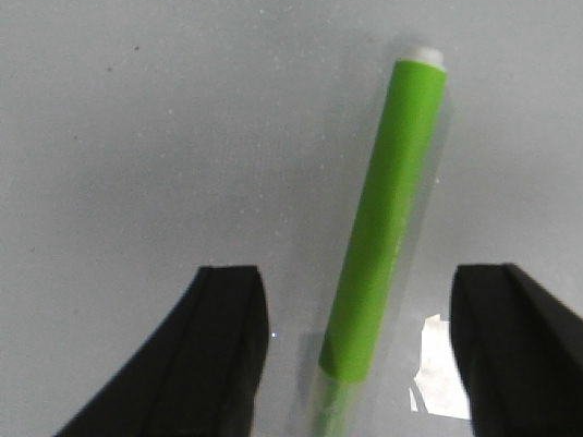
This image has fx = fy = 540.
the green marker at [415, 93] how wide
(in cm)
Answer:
1.4cm
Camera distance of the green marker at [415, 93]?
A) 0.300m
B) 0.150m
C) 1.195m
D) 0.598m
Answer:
B
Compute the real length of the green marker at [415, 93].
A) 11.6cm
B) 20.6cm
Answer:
A
